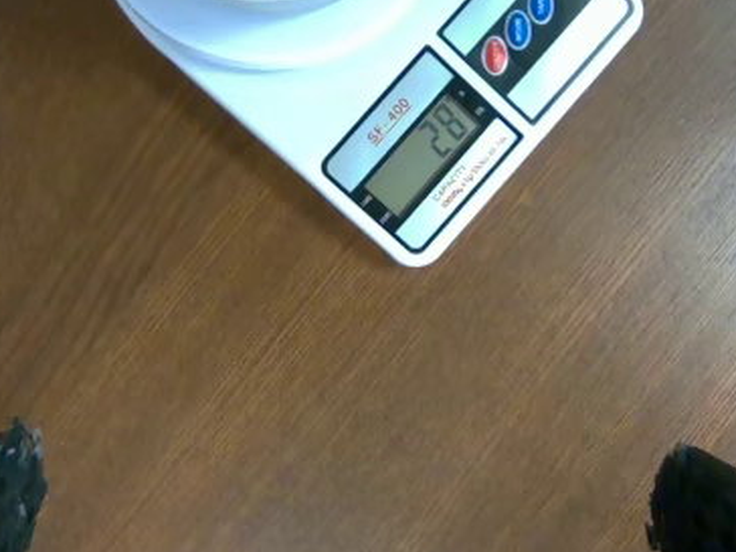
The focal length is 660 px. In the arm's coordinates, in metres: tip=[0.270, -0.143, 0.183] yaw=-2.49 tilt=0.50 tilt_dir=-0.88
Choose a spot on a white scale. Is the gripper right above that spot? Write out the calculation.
White scale: pixel (405, 89)
Spot straight below the gripper: (366, 339)
Offset right in the picture: about 0.015 m
Offset up in the picture: about 0.104 m
Picture right, in the arm's axes = (cos(yaw), sin(yaw)) = (cos(-2.49), sin(-2.49)) = (-0.795, -0.606)
Picture up, in the arm's axes = (-sin(yaw), cos(yaw)) = (0.606, -0.795)
Move = offset right * picture right + offset up * picture up = 0.015 * (-0.795, -0.606) + 0.104 * (0.606, -0.795) = (0.051, -0.092) m
New position = tip + move = (0.270, -0.143) + (0.051, -0.092) = (0.321, -0.235) m
Distance to move = sqrt(0.051^2 + (-0.092)^2) = 0.105 m
Lined up (within 0.02 m)? 0.105 >= 0.02, so no
